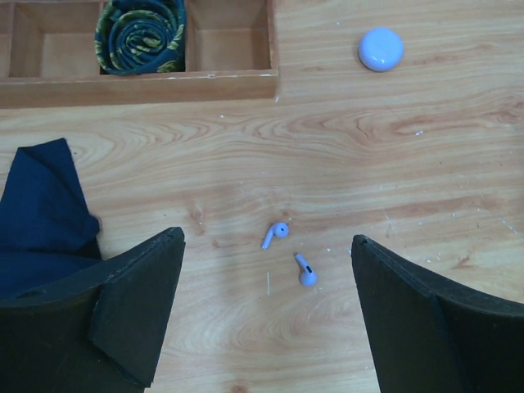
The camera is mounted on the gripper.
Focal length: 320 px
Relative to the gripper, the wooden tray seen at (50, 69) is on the left.
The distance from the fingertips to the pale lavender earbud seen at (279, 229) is seven inches.
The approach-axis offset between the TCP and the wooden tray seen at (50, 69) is ten inches.
